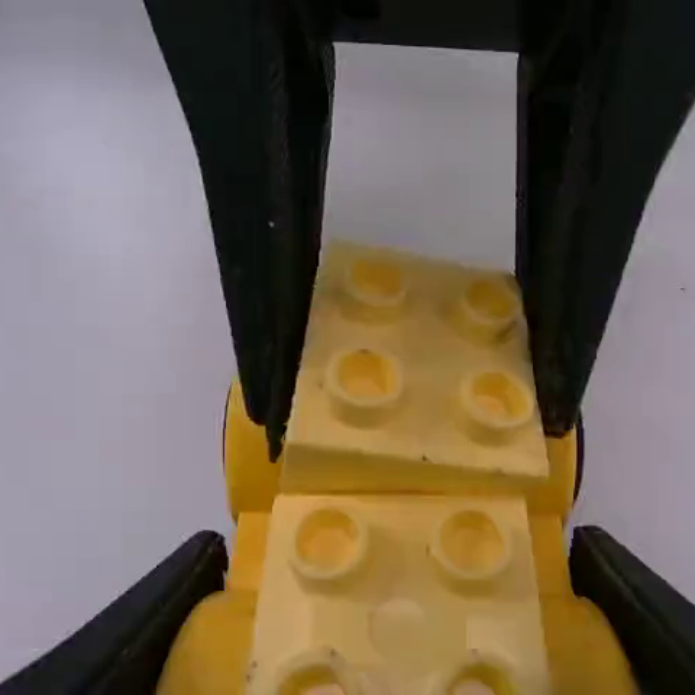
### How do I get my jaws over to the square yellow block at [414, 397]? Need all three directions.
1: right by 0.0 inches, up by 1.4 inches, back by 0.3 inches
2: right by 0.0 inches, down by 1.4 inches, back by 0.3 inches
1: right by 0.0 inches, up by 1.4 inches, back by 0.3 inches

